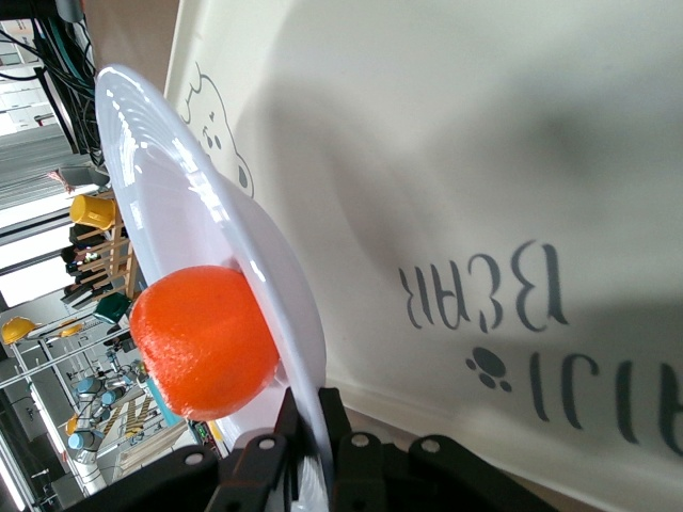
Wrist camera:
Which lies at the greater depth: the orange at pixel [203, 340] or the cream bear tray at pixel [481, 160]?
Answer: The orange
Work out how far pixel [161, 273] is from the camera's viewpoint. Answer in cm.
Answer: 26.1 cm
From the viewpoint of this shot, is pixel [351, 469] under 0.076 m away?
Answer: No
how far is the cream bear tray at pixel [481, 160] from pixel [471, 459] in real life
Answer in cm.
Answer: 8.6 cm
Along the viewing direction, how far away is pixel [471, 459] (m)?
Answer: 0.107 m
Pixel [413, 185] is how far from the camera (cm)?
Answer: 15.7 cm
